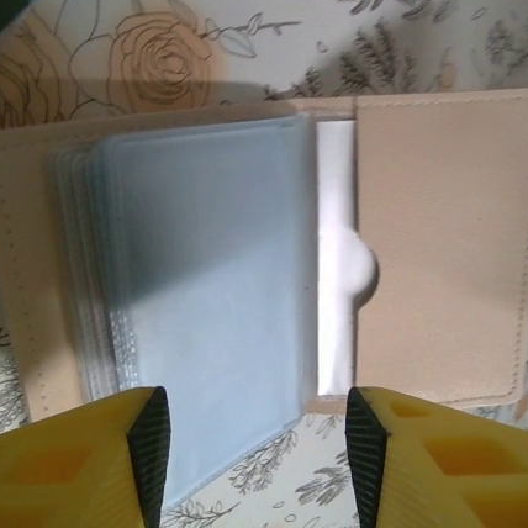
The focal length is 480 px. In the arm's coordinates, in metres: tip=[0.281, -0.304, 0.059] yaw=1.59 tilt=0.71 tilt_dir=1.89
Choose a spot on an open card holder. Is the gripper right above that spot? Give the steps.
Open card holder: pixel (455, 246)
Where the gripper would land: (188, 357)
Offset right in the picture ≈ 0.082 m
Offset up in the picture ≈ 0.015 m
Picture right, in the arm's axes = (cos(yaw), sin(yaw)) = (cos(1.59), sin(1.59)) = (-0.019, 1.000)
Picture up, in the arm's axes = (-sin(yaw), cos(yaw)) = (-1.000, -0.019)
Move = offset right × picture right + offset up × picture up = 0.082 × (-0.019, 1.000) + 0.015 × (-1.000, -0.019) = (-0.017, 0.082) m
Goal = tip + move = (0.281, -0.304) + (-0.017, 0.082) = (0.264, -0.222) m
Length of the move = √((-0.017)² + 0.082²) = 0.084 m
Lined up (within 0.02 m)? 0.084 ≥ 0.02, so no
